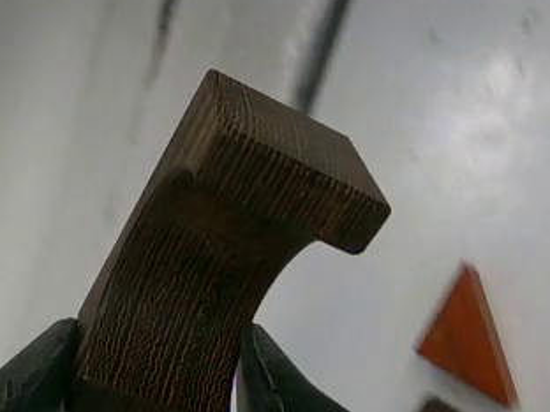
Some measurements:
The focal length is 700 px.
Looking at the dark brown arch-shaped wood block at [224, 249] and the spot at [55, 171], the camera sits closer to the dark brown arch-shaped wood block at [224, 249].
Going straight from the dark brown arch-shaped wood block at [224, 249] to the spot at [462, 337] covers 18.9 cm.
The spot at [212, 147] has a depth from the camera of 10.8 cm.
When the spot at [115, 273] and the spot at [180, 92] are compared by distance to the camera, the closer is the spot at [115, 273].
